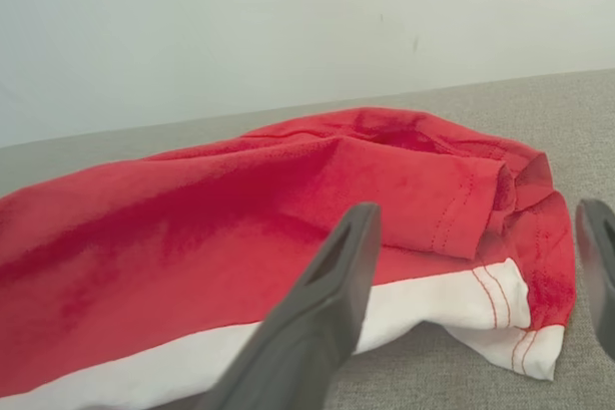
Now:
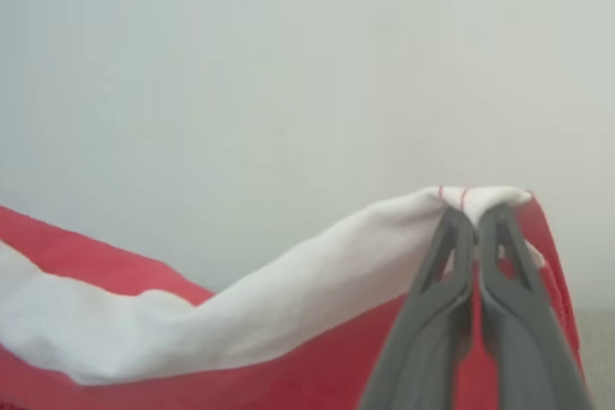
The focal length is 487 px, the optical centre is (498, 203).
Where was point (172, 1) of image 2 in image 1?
out of view
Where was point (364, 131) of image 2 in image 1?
out of view
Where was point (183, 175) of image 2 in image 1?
[48, 10]
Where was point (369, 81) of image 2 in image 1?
out of view
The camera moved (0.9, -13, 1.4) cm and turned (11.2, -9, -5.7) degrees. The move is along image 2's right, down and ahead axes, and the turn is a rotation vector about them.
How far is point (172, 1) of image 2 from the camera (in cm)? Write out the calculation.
Same point in image 1: out of view, so can't triangulate
Depth by eye ≈ 61.4 cm
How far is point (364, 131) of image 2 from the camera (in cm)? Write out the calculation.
Same point in image 1: out of view, so can't triangulate
Depth by eye ≈ 61.9 cm
